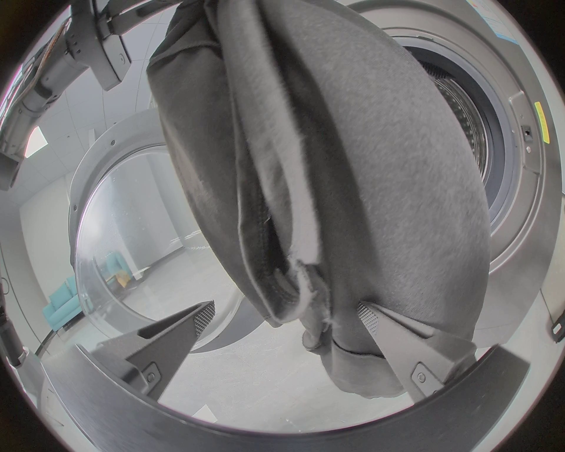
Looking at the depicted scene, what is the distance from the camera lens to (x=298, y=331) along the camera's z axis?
479 mm

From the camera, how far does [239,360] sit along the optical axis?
0.423 meters

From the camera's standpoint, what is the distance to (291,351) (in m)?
0.412

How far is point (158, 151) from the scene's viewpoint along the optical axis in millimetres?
180

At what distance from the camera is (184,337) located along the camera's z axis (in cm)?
6.1

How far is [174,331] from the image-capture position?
54 mm

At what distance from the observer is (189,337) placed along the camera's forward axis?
65mm

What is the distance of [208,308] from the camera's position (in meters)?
0.089

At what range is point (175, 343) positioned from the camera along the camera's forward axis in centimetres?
5.3
